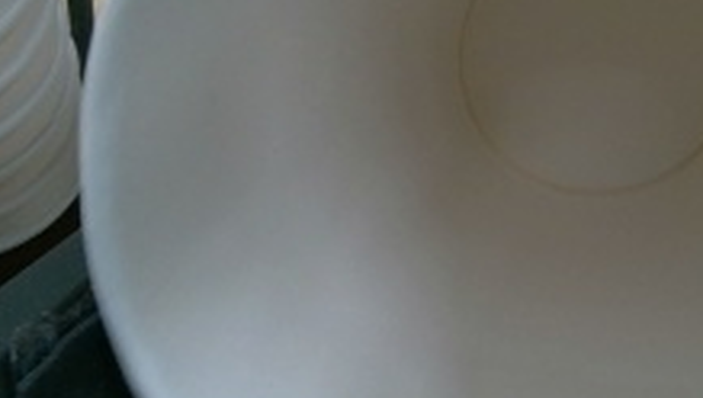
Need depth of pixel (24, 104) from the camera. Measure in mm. 179 mm.
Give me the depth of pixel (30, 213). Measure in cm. Around 20.4 cm.
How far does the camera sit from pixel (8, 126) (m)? 0.179 m.
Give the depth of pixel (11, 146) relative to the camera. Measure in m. The depth is 0.183 m.
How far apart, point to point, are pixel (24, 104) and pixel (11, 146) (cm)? Around 1.2 cm.
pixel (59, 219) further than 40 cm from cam No.
